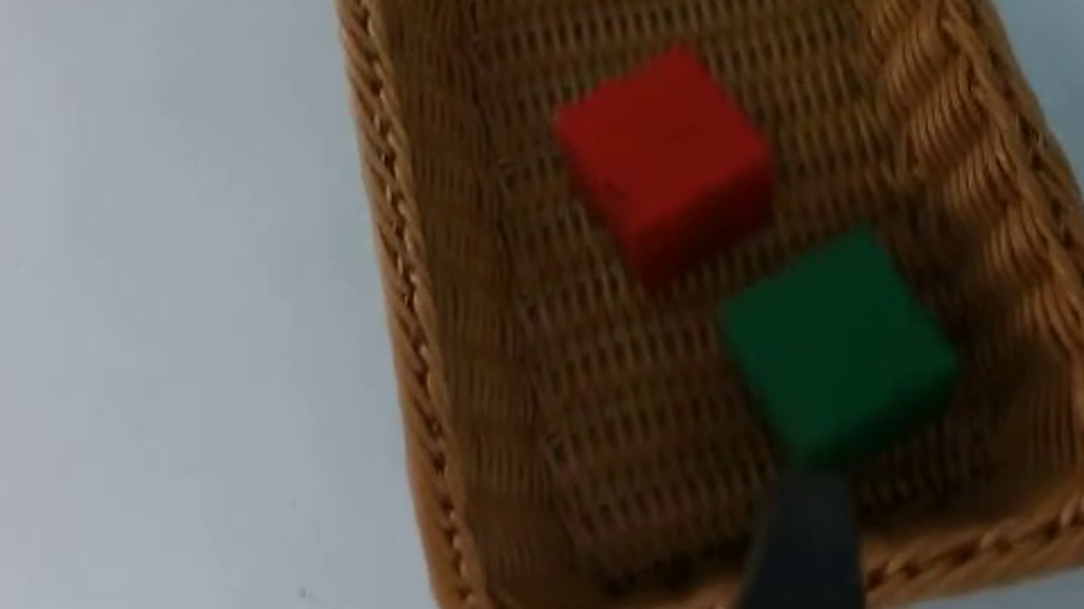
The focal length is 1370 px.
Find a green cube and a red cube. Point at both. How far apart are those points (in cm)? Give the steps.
Green cube: at (831, 342), depth ≈ 37.4 cm
Red cube: at (670, 164), depth ≈ 40.2 cm
Difference across the image ≈ 6.6 cm
Depth difference = 40.2 - 37.4 = 2.8 cm
Distance = √(difference across the image² + depth difference²) = √(6.6² + 2.8²) = 7.2 cm
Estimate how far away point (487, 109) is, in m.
0.472
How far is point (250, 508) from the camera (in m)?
0.428
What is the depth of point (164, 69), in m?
0.501
